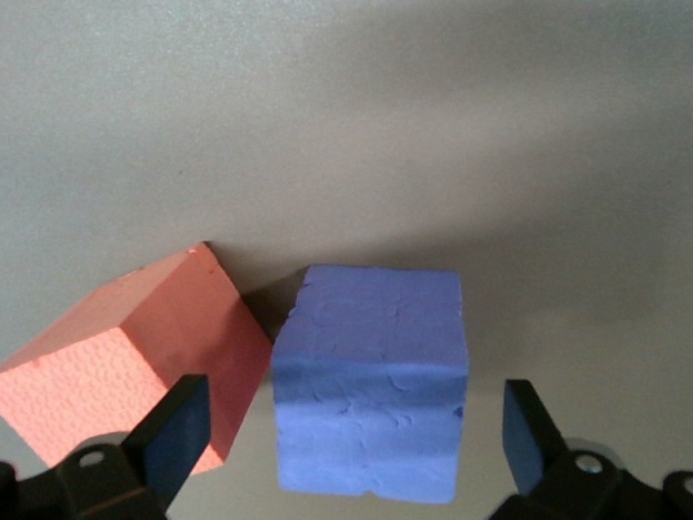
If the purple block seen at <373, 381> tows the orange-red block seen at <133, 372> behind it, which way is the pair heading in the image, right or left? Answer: Right
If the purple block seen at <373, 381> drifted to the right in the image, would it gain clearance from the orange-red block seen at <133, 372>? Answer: Yes
